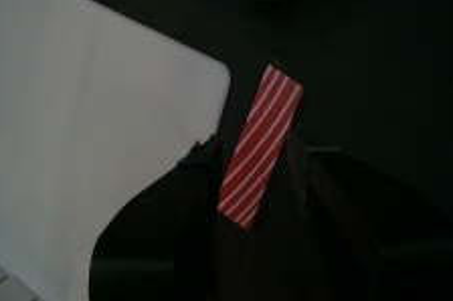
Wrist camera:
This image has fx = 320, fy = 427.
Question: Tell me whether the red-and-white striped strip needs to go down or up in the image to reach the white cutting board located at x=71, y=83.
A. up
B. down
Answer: A

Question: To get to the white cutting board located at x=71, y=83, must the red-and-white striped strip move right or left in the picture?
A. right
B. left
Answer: B

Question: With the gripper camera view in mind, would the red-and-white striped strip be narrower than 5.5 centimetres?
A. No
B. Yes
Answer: B

